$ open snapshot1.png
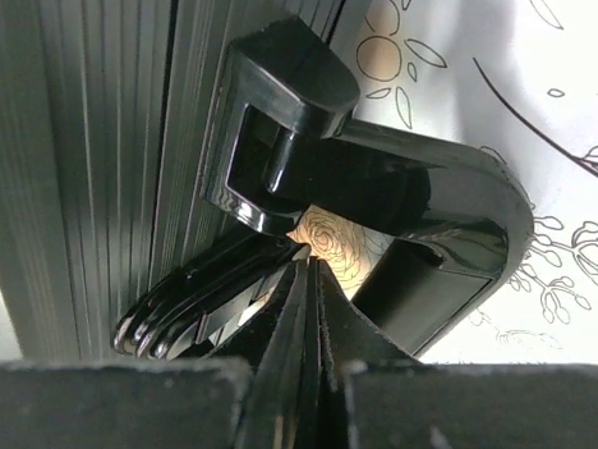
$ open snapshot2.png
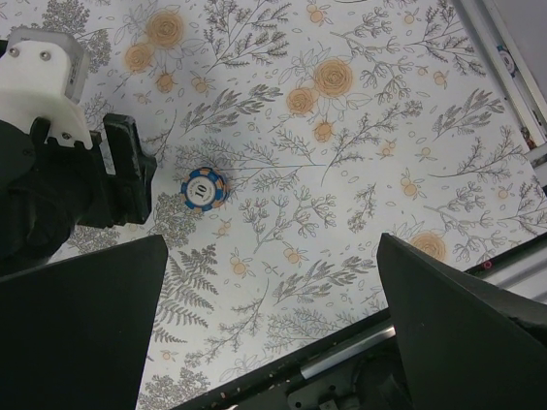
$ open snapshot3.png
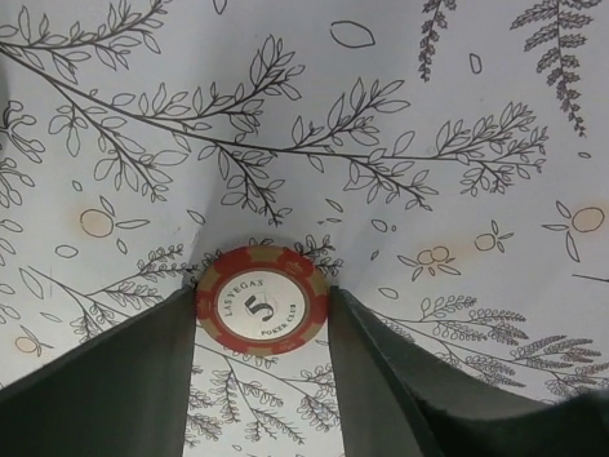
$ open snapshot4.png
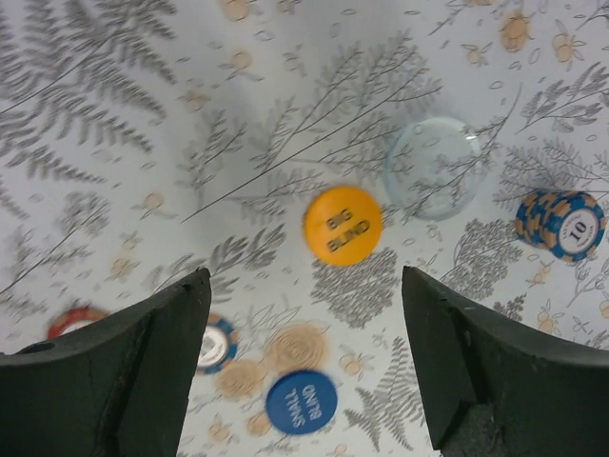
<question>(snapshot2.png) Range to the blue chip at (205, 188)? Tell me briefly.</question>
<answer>The depth of the blue chip at (205, 188) is 0.366 metres.</answer>
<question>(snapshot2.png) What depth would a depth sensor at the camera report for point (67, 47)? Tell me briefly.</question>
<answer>Point (67, 47) has a depth from the camera of 0.237 metres.</answer>
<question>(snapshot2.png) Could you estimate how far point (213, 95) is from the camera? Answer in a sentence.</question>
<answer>Seen from the camera, point (213, 95) lies at a depth of 0.394 metres.</answer>
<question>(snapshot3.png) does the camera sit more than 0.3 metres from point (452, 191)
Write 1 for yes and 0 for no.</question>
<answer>0</answer>
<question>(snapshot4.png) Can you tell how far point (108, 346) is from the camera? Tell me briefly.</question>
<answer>In camera coordinates, point (108, 346) has a depth of 0.076 metres.</answer>
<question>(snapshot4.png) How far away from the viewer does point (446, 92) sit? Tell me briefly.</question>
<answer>Point (446, 92) is at a depth of 0.223 metres.</answer>
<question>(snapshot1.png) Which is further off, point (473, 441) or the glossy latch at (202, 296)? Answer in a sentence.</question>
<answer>As for point (473, 441) and the glossy latch at (202, 296), the farther away is the glossy latch at (202, 296).</answer>
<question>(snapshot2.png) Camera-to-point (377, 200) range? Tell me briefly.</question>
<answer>In camera coordinates, point (377, 200) has a depth of 0.391 metres.</answer>
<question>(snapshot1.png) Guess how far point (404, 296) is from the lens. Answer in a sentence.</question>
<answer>Relative to the camera, point (404, 296) sits at a depth of 0.124 metres.</answer>
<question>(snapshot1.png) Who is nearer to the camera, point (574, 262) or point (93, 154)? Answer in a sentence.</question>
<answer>When point (574, 262) and point (93, 154) are compared by distance to the camera, the closer is point (93, 154).</answer>
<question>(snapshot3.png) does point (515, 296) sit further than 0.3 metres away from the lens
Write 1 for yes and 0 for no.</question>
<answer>0</answer>
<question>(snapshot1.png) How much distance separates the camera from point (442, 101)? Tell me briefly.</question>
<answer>The scene depth at point (442, 101) is 0.112 metres.</answer>
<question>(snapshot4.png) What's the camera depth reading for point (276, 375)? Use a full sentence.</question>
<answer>The distance from the camera to point (276, 375) comes out to 0.244 metres.</answer>
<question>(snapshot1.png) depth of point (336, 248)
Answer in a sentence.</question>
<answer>The estimated depth of point (336, 248) from the camera is 0.162 metres.</answer>
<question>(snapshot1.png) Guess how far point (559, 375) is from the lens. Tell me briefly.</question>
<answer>The image puts point (559, 375) at a depth of 0.031 metres.</answer>
